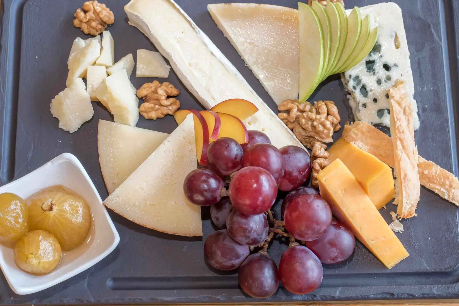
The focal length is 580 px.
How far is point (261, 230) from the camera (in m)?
0.331
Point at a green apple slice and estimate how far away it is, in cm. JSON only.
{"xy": [350, 37], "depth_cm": 37.7}
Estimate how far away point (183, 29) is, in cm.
39.3
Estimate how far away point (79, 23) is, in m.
0.404
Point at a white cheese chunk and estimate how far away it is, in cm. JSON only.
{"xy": [381, 68], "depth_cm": 39.2}
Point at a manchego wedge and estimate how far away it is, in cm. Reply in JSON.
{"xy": [162, 187], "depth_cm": 36.5}
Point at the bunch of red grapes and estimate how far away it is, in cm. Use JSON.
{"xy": [252, 219], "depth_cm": 32.7}
